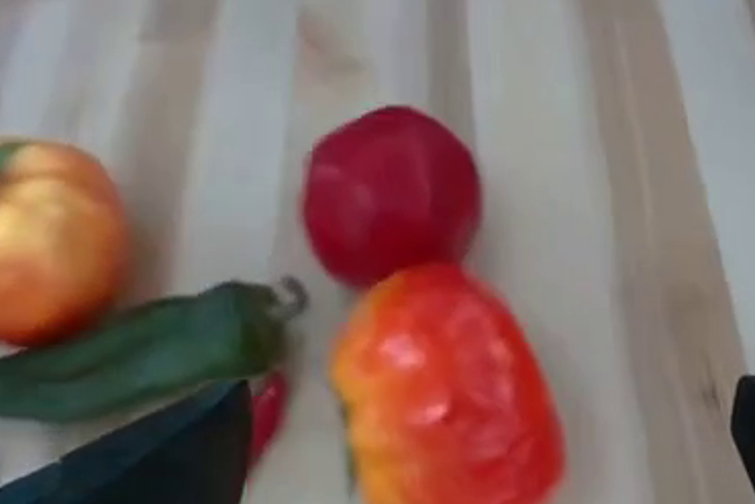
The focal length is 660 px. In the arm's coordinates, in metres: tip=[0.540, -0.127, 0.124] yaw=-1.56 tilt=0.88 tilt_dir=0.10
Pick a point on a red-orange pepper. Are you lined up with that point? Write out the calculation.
Red-orange pepper: pixel (443, 402)
Where the gripper would land, going straight down: (503, 500)
Offset right in the picture ≈ -0.013 m
Offset up in the picture ≈ 0.021 m
Picture right, in the arm's axes = (cos(yaw), sin(yaw)) = (cos(-1.56), sin(-1.56)) = (0.011, -1.000)
Picture up, in the arm's axes = (-sin(yaw), cos(yaw)) = (1.000, 0.011)
Move = offset right · picture right + offset up · picture up = -0.013 · (0.011, -1.000) + 0.021 · (1.000, 0.011) = (0.021, 0.013) m
Goal = tip + move = (0.540, -0.127) + (0.021, 0.013) = (0.561, -0.114) m
Length of the move = √(0.021² + 0.013²) = 0.025 m
Lined up (within 0.02 m)? 0.025 ≥ 0.02, so no
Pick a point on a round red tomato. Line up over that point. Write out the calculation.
Round red tomato: pixel (392, 188)
Where the gripper would land, going straight down: (503, 500)
Offset right in the picture ≈ -0.030 m
Offset up in the picture ≈ 0.100 m
Picture right, in the arm's axes = (cos(yaw), sin(yaw)) = (cos(-1.56), sin(-1.56)) = (0.011, -1.000)
Picture up, in the arm's axes = (-sin(yaw), cos(yaw)) = (1.000, 0.011)
Move = offset right · picture right + offset up · picture up = -0.030 · (0.011, -1.000) + 0.100 · (1.000, 0.011) = (0.100, 0.031) m
Goal = tip + move = (0.540, -0.127) + (0.100, 0.031) = (0.640, -0.096) m
Length of the move = √(0.100² + 0.031²) = 0.105 m
Already lined up (within 0.02 m)? 0.105 ≥ 0.02, so no
